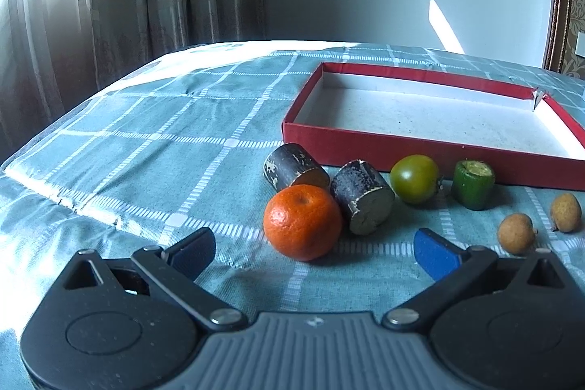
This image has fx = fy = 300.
- Filling the blank in 'the orange near (x=302, y=219) is to the ___ of the green tomato near (x=416, y=173)', which word makes it true, left or right?
(A) right (B) left
- B
- If this camera image were flipped horizontally once, which side of the orange near (x=302, y=219) would the green tomato near (x=416, y=173) be on: left or right?
(A) left (B) right
- A
- Would it be wrong to say the part of the checked teal cloth near (x=162, y=155) is in the right half of the picture?
(A) no (B) yes
- B
